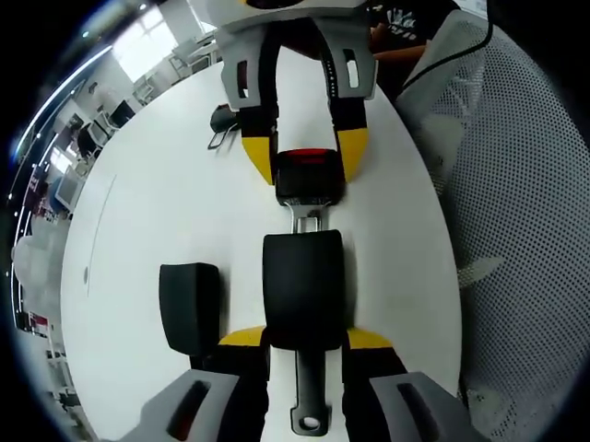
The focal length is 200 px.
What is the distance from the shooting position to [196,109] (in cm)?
27.4

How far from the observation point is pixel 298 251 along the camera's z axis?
0.115m

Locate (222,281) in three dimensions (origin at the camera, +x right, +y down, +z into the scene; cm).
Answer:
(-6.7, 4.0, 15.0)

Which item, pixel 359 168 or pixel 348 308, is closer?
pixel 348 308

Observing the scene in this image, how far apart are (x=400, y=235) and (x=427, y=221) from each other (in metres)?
0.029

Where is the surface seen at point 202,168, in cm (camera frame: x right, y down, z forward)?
(-12.0, -7.7, 20.1)

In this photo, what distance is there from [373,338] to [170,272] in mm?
149

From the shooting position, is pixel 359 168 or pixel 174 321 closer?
pixel 174 321

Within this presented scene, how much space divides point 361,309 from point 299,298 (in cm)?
5.0

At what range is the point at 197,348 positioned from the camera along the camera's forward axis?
0.111 m

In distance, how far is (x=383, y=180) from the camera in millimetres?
156

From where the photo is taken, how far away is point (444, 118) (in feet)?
0.433

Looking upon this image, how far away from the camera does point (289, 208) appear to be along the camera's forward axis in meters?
0.161

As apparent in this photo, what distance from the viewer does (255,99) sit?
10.4 cm

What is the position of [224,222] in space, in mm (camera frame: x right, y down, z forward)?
(-72, -10, 168)

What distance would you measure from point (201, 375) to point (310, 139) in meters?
0.207

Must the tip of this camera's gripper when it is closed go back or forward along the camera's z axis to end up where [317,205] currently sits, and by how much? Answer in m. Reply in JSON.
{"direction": "forward", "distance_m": 0.033}

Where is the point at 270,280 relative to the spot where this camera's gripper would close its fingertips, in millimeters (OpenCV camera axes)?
(-23, -30, -2)

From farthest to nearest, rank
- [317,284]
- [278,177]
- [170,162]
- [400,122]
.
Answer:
[170,162], [400,122], [278,177], [317,284]

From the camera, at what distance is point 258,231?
15.9 cm

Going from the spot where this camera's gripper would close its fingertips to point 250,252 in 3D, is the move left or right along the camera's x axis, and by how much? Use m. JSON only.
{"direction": "left", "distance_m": 0.046}

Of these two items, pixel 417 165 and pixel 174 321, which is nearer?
pixel 174 321

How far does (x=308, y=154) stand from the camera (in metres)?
0.145

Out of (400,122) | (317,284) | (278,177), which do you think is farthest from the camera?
(400,122)

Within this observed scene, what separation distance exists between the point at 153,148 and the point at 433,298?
457 millimetres

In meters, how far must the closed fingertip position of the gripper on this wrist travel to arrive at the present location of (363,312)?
0.040

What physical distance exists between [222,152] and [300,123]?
0.317ft
